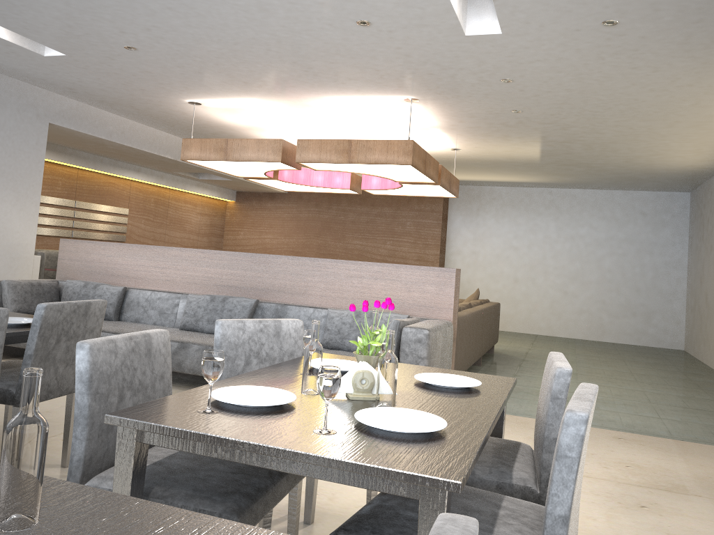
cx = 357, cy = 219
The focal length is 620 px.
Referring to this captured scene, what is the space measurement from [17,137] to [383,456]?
595cm

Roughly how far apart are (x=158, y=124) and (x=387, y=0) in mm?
4856

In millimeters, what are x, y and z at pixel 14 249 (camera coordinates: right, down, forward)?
(-3328, 292, 5986)

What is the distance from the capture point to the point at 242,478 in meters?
1.50

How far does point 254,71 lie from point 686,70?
3.23m

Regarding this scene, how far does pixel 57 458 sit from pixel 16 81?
14.3 feet

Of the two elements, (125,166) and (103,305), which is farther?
(125,166)

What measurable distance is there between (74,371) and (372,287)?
261cm

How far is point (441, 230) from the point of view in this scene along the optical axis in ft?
34.9

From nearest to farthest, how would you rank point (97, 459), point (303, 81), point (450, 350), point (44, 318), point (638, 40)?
point (97, 459) < point (44, 318) < point (638, 40) < point (450, 350) < point (303, 81)

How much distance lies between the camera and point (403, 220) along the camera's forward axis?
10.8 meters

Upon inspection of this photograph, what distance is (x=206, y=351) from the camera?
4.67 ft

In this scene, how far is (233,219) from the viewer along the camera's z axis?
11.9 m

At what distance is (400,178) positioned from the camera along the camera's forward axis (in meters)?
6.49

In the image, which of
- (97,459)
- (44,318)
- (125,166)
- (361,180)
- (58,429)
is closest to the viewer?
(97,459)

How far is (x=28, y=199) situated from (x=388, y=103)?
3.67 metres

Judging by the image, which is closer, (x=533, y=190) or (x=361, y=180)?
(x=361, y=180)

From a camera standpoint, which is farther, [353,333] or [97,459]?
[353,333]

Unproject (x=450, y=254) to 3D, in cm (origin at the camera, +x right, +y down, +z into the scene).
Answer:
(168, 64, 1101)

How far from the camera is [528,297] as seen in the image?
10.5 m

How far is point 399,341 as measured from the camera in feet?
13.0

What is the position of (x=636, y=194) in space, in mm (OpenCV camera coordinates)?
(4588, -410, 10101)

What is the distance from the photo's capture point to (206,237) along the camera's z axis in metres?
11.4
